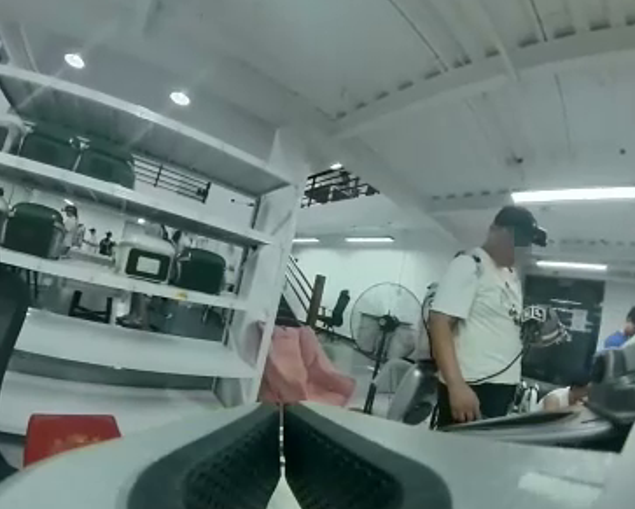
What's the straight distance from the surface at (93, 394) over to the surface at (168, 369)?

Approx. 0.72 metres

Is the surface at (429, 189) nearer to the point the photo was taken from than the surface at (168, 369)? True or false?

False

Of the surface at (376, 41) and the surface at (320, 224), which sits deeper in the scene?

The surface at (320, 224)

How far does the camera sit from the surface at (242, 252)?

Approx. 2.09 metres

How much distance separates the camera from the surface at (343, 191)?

Approx. 6.21 metres

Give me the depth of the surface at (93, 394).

Approx. 1.21 metres

